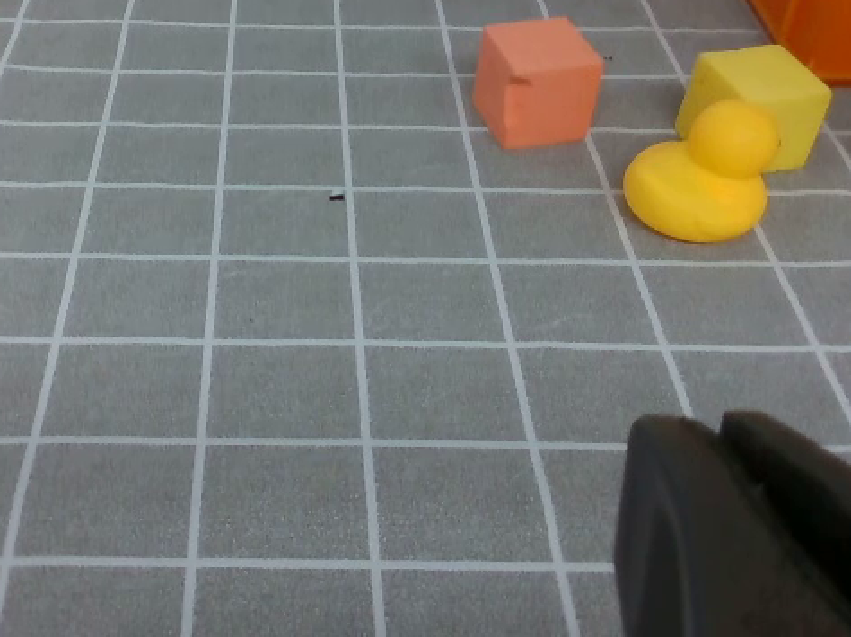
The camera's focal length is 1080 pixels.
Query: Which way would a fan aimed from the yellow duck at the orange cube located at 537,70 push the air, left or right as seen by the camera?
Result: left
Query: Would the yellow duck appear on the left or right if this photo were shown mirrored?
Result: left
Query: Sliding a ruler held flat across the picture from its top edge downward, which of the yellow duck or the orange cube located at 537,70 does the ruler reach first?
Result: the orange cube
